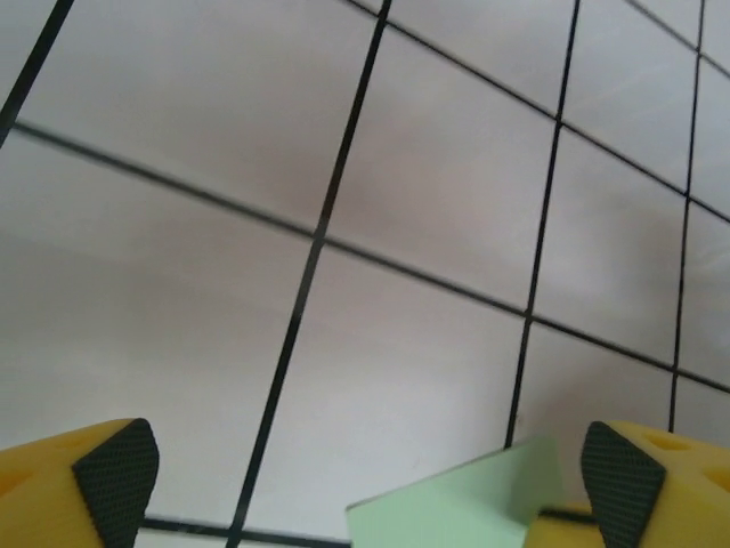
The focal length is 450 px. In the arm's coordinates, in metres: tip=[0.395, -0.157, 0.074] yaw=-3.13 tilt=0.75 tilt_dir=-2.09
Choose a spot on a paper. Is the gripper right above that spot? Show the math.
Paper: pixel (469, 512)
Going straight down, the gripper lands at: (287, 409)
Gap right in the image ≈ 0.073 m
Gap up in the image ≈ -0.042 m
Image right, in the arm's axes = (cos(yaw), sin(yaw)) = (cos(-3.13), sin(-3.13)) = (-1.000, -0.012)
Image up, in the arm's axes = (-sin(yaw), cos(yaw)) = (0.012, -1.000)
Move = gap right * image right + gap up * image up = 0.073 * (-1.000, -0.012) + (-0.042) * (0.012, -1.000) = (-0.074, 0.041) m
New position = tip + move = (0.395, -0.157) + (-0.074, 0.041) = (0.321, -0.116) m
Distance to move = sqrt((-0.074)^2 + 0.041^2) = 0.085 m
Lined up (within 0.02 m)? 0.085 >= 0.02, so no
